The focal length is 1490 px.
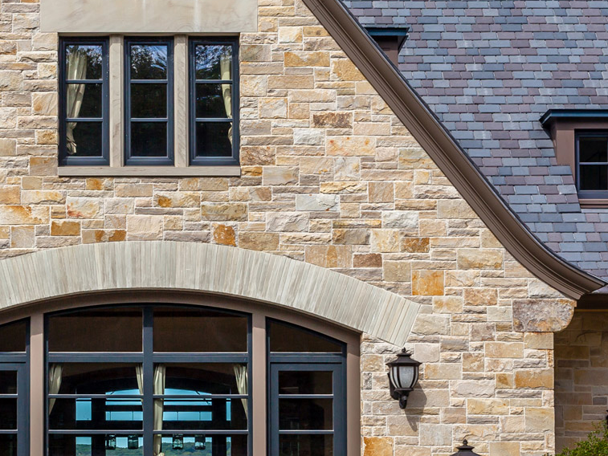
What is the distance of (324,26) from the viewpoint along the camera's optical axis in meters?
15.4

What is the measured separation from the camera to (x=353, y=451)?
15363 mm

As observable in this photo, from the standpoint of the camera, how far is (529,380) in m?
15.5

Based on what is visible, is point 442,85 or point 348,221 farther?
point 442,85

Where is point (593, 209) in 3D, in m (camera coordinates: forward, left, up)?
(18.82, -3.56, 0.23)

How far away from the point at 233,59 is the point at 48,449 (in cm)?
445

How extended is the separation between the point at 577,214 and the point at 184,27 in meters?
5.99

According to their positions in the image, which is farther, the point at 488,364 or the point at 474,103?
the point at 474,103

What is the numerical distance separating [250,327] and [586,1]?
336 inches

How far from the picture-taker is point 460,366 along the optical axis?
1542cm

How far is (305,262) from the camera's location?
1526cm

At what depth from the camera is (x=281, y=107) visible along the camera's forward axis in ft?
50.3

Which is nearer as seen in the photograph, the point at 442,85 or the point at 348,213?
the point at 348,213

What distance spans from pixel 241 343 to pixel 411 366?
1.76m

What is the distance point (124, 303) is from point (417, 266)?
119 inches

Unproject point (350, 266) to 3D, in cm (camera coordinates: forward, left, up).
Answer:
(1534, -47, -39)

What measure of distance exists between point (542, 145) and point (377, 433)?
18.2 feet

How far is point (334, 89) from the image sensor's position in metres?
15.4

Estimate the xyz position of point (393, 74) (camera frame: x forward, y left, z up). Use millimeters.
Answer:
(15243, -903, 1570)

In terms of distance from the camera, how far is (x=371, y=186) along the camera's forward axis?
15.4 m

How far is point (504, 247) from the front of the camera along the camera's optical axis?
15.5 meters
